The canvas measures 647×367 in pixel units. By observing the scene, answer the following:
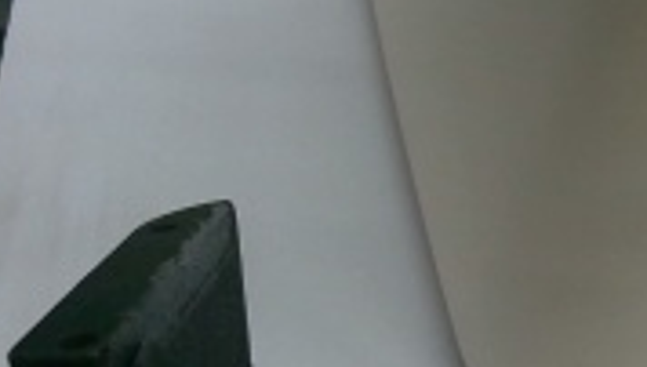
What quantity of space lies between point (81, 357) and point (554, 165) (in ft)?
0.272

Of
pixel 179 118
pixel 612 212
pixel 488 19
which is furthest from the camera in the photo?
pixel 179 118

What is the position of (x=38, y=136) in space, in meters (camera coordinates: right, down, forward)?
(-0.078, -0.012, 0.239)

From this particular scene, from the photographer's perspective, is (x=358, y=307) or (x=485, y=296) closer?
(x=485, y=296)

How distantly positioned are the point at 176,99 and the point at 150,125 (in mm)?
15

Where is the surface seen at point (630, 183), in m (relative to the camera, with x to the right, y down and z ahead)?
(0.047, 0.000, 0.117)

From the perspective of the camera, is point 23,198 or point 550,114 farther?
point 23,198

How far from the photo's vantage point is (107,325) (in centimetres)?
7.9

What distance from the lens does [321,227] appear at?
0.225m

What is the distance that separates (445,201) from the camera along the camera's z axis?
0.650 feet

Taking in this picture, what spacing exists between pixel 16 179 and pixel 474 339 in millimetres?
129

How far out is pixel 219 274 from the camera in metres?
0.098

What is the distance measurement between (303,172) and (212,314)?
0.149 meters

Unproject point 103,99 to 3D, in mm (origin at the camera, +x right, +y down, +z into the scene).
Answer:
(-64, -24, 254)

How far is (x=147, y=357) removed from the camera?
78 mm

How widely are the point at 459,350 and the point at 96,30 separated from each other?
164mm

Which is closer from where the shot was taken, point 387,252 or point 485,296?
point 485,296

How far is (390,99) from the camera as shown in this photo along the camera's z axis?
27.4cm

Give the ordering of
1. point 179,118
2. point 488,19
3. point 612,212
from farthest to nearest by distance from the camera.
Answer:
point 179,118
point 488,19
point 612,212

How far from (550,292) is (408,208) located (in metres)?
0.097

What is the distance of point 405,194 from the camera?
0.788 feet

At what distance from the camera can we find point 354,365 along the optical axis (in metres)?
0.191

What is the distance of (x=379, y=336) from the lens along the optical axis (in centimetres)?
19.9
